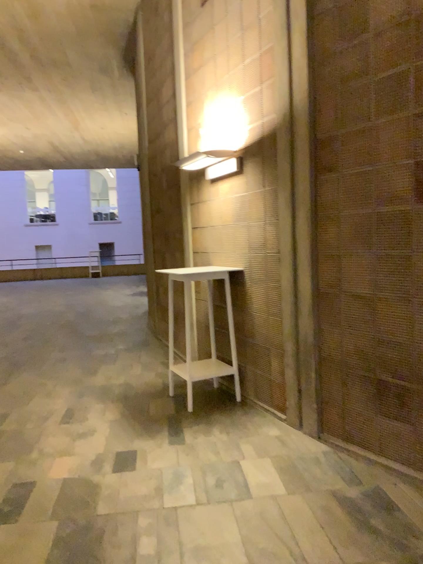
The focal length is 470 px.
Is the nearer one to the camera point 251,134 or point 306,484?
point 306,484

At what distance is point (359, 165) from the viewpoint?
111 inches

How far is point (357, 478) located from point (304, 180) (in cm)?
189

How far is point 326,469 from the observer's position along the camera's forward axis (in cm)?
285

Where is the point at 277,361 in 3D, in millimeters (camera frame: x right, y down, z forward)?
(515, 657, 3611)

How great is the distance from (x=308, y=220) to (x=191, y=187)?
6.59 feet

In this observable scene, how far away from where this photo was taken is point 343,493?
8.45ft

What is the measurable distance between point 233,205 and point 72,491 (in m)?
2.52

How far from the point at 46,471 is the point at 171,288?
6.07 feet

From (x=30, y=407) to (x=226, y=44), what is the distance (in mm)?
3554

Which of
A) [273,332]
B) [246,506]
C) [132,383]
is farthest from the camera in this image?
[132,383]

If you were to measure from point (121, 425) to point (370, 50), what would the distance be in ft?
10.1

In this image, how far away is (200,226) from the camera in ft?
15.7

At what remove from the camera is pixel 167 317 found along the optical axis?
14.2 feet

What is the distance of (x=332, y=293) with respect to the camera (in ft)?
10.2

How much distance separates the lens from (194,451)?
315 cm

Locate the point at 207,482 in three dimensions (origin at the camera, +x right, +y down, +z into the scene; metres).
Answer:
(-0.02, 1.21, 2.75)

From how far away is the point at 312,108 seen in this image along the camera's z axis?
3.09 meters

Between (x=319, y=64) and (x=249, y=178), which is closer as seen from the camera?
(x=319, y=64)

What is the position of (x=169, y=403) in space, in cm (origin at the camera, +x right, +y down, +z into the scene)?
(-35, 109, 403)

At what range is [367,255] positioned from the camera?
111 inches

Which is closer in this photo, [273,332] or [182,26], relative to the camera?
[273,332]

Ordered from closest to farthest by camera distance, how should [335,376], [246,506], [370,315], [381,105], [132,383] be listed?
[246,506] → [381,105] → [370,315] → [335,376] → [132,383]
